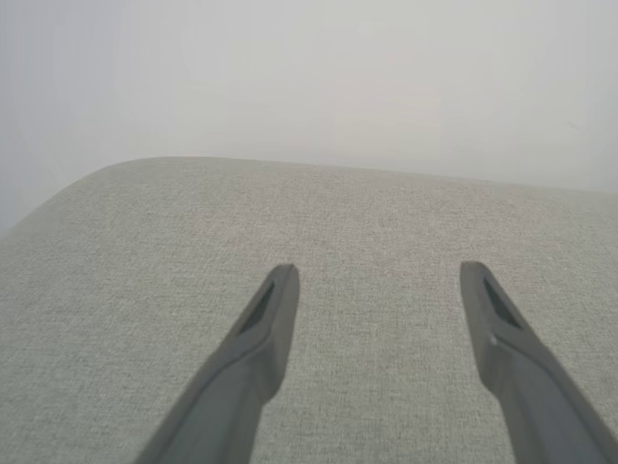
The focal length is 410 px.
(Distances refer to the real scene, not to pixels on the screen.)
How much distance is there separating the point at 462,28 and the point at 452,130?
0.16 metres

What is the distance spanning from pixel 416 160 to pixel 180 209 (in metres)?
0.43

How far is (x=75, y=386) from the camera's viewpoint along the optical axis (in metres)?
0.24

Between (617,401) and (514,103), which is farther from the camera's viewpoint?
(514,103)

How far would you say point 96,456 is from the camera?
0.685ft

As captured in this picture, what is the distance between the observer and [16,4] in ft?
2.18

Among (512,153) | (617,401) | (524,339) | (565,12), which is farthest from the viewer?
(512,153)

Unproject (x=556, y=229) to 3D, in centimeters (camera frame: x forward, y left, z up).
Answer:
(33.1, -22.0, 0.2)

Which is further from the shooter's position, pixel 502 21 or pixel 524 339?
pixel 502 21

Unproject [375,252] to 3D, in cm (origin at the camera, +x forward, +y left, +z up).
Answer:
(31.4, -5.1, -1.5)

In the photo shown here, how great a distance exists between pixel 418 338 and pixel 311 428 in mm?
79

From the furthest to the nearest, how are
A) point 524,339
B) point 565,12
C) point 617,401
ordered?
point 565,12, point 617,401, point 524,339

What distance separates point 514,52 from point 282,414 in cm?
59.1

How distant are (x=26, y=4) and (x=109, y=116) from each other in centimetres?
19.1

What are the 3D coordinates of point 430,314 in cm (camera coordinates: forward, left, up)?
(25.8, -7.8, -5.3)

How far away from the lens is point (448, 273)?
286 millimetres

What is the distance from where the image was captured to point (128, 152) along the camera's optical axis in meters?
0.78

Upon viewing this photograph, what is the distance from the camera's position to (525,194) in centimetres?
39.3

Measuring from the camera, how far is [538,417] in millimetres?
61

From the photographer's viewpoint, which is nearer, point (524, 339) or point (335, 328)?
point (524, 339)

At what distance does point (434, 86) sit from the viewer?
0.61m

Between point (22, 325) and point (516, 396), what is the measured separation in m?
0.30

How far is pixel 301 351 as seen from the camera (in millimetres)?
246
